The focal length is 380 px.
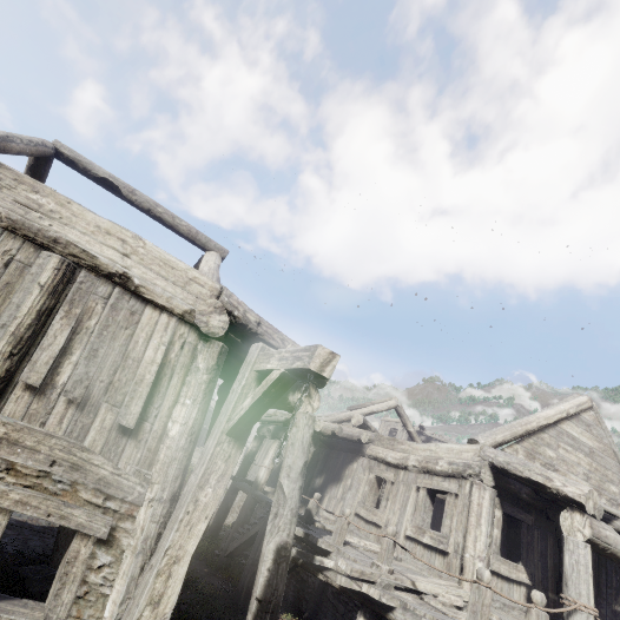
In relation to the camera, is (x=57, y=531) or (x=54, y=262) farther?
(x=57, y=531)

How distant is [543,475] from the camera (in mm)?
7454

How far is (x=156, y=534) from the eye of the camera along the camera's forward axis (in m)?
4.86

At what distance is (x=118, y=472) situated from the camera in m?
4.85

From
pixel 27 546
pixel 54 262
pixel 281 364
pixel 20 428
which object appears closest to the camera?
pixel 281 364

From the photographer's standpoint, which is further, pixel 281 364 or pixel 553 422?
pixel 553 422

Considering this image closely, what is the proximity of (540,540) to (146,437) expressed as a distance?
9.54 m

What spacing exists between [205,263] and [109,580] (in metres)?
6.14

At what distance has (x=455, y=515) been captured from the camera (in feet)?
28.1

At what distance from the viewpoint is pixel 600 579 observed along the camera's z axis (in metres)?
9.37

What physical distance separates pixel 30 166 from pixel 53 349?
7.64 m

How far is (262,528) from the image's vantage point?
35.1 feet

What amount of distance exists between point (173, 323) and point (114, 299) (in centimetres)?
85

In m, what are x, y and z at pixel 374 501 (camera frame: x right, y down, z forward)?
(1.98, 5.93, 11.47)

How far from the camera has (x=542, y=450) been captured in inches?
402

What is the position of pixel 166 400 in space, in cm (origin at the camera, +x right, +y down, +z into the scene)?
(-205, 131, 540)

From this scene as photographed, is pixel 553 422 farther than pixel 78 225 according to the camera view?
Yes

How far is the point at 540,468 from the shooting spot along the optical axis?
25.1 feet

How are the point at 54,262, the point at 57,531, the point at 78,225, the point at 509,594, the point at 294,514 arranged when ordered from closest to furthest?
1. the point at 54,262
2. the point at 78,225
3. the point at 294,514
4. the point at 509,594
5. the point at 57,531

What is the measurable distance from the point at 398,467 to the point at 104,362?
8856mm

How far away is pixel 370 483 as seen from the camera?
1158 centimetres

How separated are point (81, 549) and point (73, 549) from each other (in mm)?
87

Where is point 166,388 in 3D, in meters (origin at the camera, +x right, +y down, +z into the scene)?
(-2.07, 1.14, 5.44)
